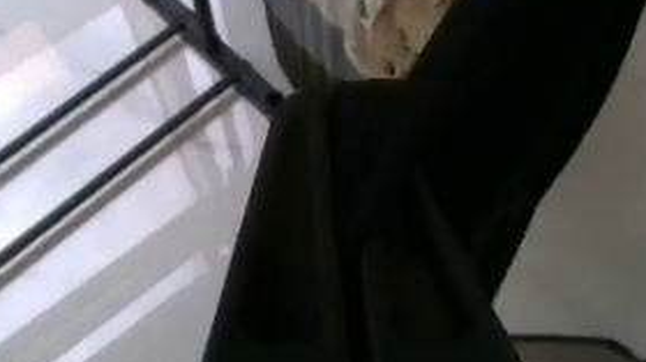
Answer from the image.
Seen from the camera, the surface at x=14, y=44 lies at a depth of 48.3 in.
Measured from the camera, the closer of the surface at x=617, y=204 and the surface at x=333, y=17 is the surface at x=333, y=17.
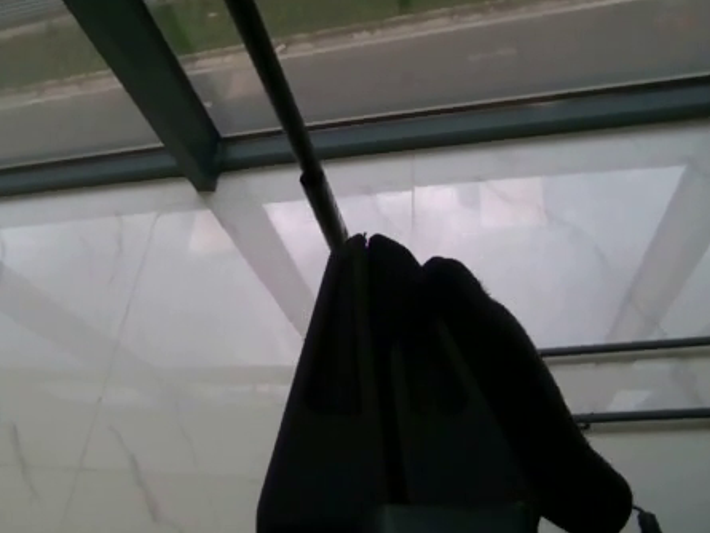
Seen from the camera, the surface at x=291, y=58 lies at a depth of 53.6 in.
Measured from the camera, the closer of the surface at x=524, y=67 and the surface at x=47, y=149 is the surface at x=524, y=67.
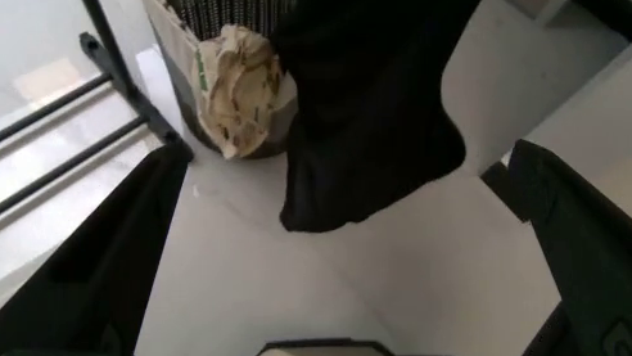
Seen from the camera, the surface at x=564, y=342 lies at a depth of 13.5 in.
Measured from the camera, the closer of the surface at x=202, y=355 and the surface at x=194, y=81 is the surface at x=194, y=81.
